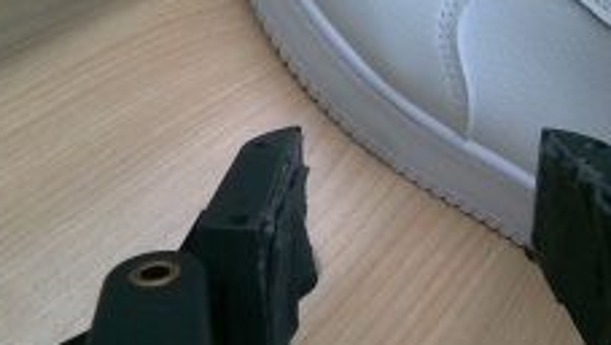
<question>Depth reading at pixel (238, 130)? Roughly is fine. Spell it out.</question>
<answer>Seven inches</answer>
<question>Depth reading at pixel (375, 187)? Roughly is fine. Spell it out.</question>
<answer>Seven inches</answer>
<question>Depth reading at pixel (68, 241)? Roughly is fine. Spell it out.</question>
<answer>Six inches</answer>
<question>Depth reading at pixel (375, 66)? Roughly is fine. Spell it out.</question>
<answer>Seven inches</answer>
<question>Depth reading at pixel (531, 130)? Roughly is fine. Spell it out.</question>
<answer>Six inches</answer>
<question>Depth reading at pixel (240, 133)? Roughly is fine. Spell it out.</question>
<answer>Seven inches</answer>
